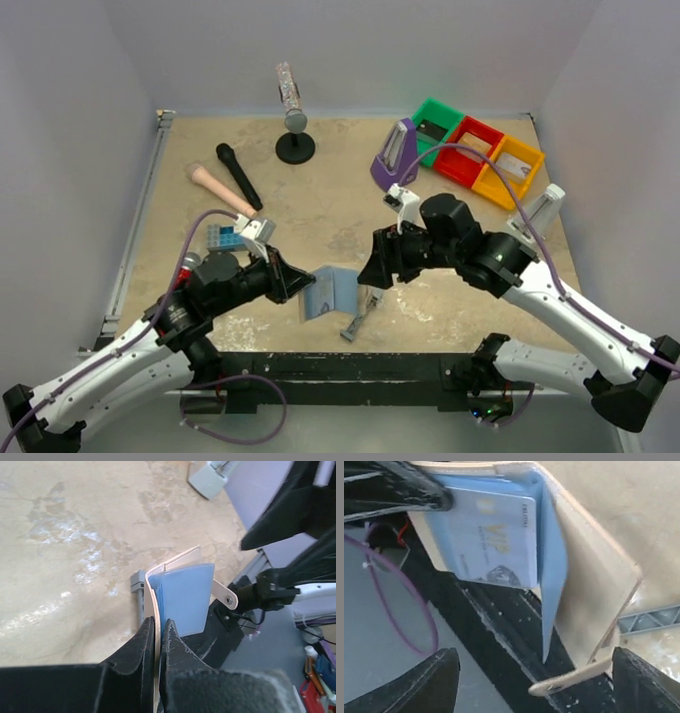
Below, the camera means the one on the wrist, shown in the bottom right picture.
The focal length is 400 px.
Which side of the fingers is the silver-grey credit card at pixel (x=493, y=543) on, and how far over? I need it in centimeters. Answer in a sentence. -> In the left-right direction, the silver-grey credit card at pixel (x=493, y=543) is displaced from the claw by 2.4 cm left.
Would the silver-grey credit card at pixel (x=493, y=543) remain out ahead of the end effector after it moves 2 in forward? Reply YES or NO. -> YES
